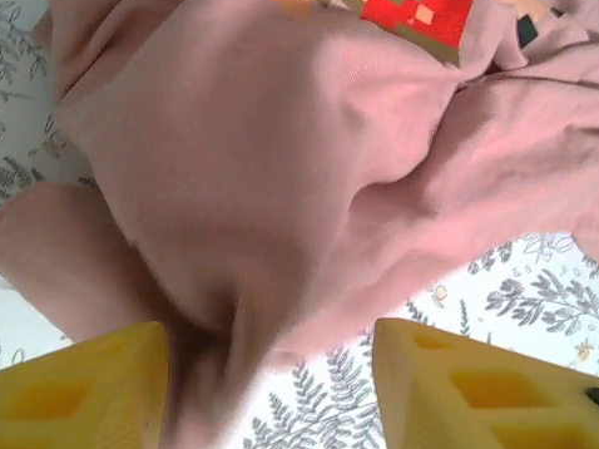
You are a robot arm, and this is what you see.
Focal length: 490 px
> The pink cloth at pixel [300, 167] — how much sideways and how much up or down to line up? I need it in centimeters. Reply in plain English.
Aligning the claw with the pink cloth in the gripper's frame takes 0.9 cm right and 1.2 cm up.
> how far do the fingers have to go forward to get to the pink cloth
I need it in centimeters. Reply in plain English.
Ignoring sideways offset, the pink cloth is ahead of the fingertips along the gripper's axis by 5.0 cm.
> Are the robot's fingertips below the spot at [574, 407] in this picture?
No.
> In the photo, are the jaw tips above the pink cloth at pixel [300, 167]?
No.
